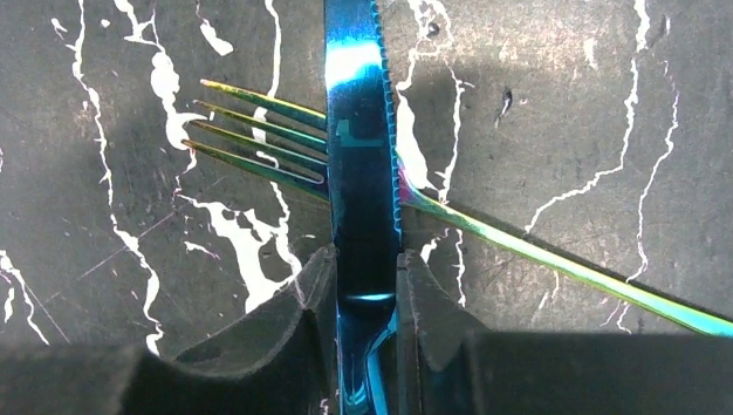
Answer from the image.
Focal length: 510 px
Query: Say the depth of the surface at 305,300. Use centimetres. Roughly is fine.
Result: 10 centimeters
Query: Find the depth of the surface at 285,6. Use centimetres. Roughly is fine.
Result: 14 centimeters
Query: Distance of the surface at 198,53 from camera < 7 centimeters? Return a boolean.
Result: false
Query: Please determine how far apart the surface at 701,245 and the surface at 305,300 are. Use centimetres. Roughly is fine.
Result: 12 centimeters
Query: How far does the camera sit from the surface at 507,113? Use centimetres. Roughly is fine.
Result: 14 centimeters
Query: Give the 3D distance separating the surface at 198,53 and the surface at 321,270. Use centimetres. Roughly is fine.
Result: 8 centimeters
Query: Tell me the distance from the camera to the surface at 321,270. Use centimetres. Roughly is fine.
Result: 12 centimeters
